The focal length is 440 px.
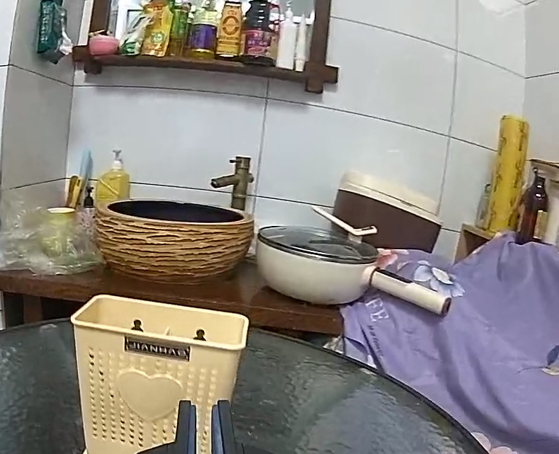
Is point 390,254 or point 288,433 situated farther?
point 390,254

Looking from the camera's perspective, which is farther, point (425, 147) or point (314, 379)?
point (425, 147)

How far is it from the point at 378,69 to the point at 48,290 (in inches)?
44.51

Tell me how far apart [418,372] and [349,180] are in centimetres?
55.3

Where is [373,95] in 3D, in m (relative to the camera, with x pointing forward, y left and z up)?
(1.311, -0.301, 0.414)

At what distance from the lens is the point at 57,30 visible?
3.067ft

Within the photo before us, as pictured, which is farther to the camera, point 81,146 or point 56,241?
point 81,146

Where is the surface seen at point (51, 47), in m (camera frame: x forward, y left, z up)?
(0.926, 0.541, 0.480)

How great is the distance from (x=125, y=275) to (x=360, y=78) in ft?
2.982

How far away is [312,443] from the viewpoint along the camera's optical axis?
45.8 centimetres

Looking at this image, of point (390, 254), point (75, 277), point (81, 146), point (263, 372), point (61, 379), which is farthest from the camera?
point (81, 146)

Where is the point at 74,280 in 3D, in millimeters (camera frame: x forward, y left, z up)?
(865, 441, -107)

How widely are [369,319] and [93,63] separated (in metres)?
1.044

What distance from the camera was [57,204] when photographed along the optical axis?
1.211 m

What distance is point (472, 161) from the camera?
1370 mm

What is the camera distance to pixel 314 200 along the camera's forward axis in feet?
4.408

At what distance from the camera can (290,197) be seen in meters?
1.337

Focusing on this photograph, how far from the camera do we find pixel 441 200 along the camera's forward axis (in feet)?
4.532

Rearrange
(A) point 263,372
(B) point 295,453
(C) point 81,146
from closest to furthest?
(B) point 295,453 < (A) point 263,372 < (C) point 81,146

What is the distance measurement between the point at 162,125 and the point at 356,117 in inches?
23.20

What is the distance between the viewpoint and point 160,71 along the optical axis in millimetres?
1241

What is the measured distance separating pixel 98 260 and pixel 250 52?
0.686 metres

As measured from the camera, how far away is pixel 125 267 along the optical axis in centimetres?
92.1
